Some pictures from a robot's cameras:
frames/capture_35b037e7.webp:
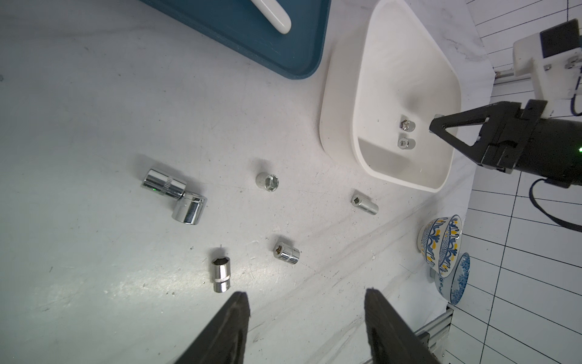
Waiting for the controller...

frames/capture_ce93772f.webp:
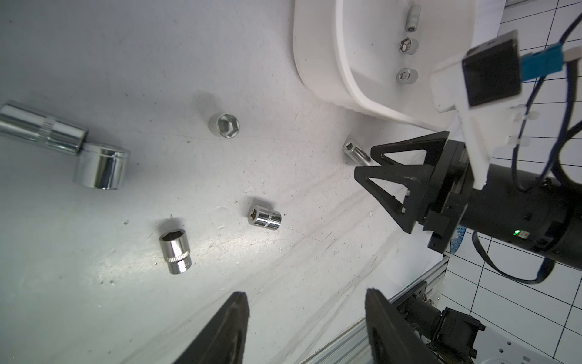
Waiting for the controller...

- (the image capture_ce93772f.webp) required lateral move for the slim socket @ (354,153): right
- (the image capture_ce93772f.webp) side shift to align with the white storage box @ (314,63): 1.2 cm right
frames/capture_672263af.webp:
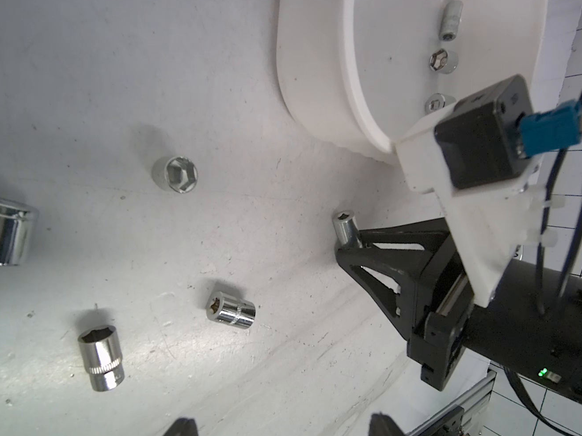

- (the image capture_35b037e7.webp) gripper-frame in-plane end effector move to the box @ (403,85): 16.3 cm right; 7.0 cm up
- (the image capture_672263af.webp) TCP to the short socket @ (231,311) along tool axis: 7.9 cm
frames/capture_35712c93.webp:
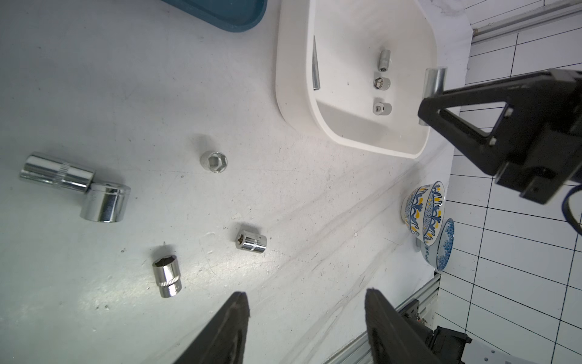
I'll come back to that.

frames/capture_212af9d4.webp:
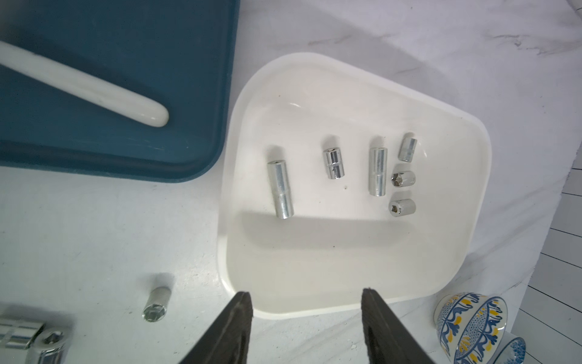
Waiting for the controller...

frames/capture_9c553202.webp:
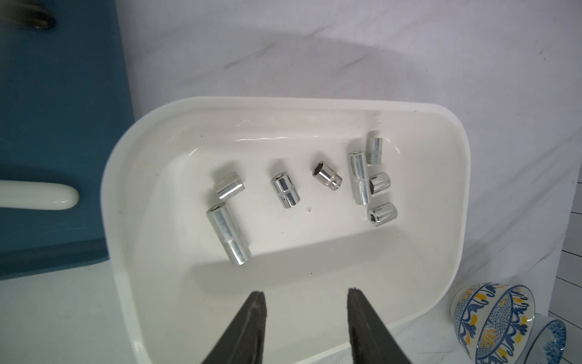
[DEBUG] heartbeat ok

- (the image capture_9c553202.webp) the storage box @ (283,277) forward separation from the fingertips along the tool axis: 7.4 cm
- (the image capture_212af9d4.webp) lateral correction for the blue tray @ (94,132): left
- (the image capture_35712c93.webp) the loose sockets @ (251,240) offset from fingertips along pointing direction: 8.7 cm
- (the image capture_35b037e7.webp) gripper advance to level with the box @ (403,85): 28.3 cm
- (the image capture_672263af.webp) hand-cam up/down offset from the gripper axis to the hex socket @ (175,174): 5.9 cm up
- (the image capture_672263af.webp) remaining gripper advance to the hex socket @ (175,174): 7.4 cm
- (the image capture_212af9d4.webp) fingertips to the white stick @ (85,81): 16.4 cm
